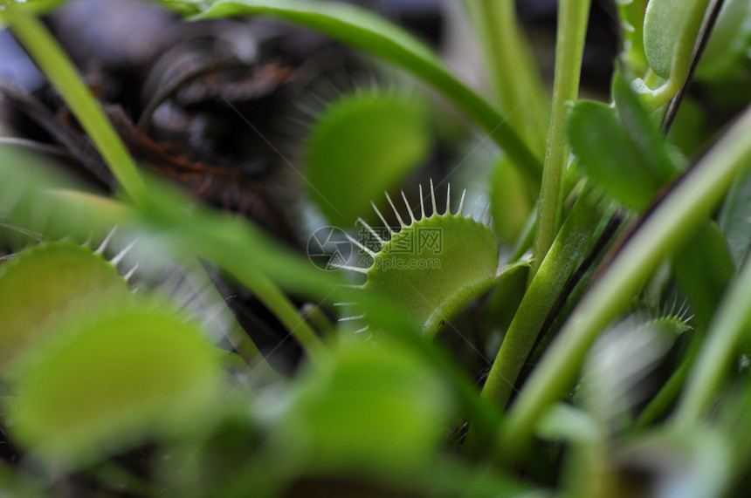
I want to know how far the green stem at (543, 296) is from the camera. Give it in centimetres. About 9.6 cm from the camera.
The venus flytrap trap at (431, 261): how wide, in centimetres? I'd put it at 1.6 cm.
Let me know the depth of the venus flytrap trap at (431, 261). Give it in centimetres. Depth: 9.6 cm.
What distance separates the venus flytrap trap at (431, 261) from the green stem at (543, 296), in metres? About 0.014 m.
